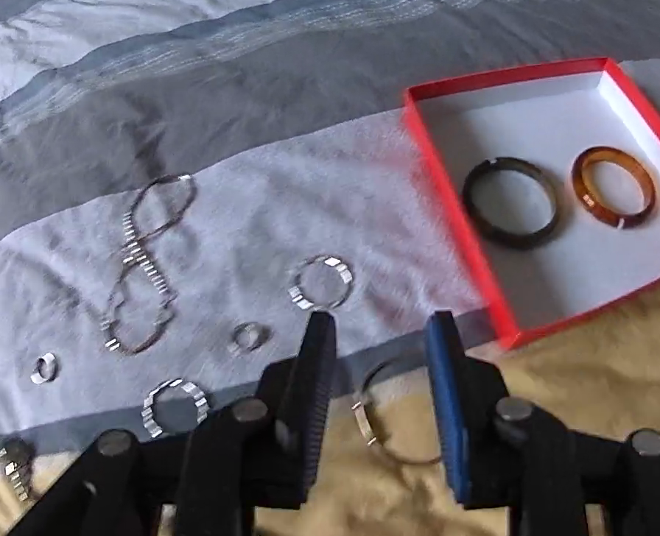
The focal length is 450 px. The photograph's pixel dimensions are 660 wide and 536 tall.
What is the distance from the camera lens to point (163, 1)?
0.524 m

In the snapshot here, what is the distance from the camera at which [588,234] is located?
29.2 cm

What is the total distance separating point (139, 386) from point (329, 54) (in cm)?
34.5

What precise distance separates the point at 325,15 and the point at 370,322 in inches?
14.41

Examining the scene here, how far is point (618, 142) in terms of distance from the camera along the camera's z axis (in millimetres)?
325

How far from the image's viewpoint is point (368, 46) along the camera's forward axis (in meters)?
0.415

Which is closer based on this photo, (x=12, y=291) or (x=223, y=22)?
(x=12, y=291)

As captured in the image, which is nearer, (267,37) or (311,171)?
(311,171)

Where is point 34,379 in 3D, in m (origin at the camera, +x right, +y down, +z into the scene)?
(-0.217, 0.088, 0.274)

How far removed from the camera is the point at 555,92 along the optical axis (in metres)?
0.349

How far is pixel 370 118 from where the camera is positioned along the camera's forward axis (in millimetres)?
360

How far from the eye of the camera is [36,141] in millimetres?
400

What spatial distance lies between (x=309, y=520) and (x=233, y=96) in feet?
1.158

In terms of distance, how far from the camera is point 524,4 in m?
0.443

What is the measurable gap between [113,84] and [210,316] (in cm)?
30.7

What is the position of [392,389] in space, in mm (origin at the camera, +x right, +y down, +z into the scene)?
(36, 74, 263)

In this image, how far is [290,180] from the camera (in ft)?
1.110

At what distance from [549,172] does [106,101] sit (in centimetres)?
43.2

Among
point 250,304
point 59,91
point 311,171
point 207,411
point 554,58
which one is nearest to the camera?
point 207,411

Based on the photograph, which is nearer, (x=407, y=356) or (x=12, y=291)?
(x=407, y=356)

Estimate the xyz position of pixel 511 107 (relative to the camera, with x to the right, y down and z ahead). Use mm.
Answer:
(156, -137, 349)

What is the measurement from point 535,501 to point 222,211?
0.307m

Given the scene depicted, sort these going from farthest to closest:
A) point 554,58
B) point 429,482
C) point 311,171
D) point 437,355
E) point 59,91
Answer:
point 59,91
point 554,58
point 311,171
point 429,482
point 437,355
